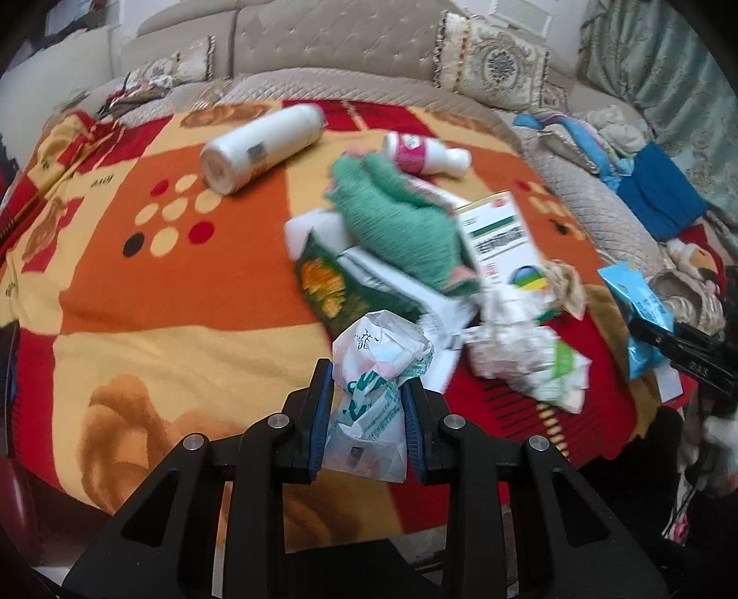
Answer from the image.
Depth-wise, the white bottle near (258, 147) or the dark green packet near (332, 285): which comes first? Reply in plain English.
The dark green packet is nearer.

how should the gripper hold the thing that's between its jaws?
keep a light but steady squeeze on it, since it's thin, crinkly plastic that could slip out.

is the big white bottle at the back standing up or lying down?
lying on its side

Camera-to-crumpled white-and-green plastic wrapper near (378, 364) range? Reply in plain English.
The camera is 100 millimeters from the crumpled white-and-green plastic wrapper near (378, 364).

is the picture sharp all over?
no, it's a bit soft and blurry in places.

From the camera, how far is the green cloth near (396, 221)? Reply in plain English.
About 177 millimeters.

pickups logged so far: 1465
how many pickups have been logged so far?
1465 pickups

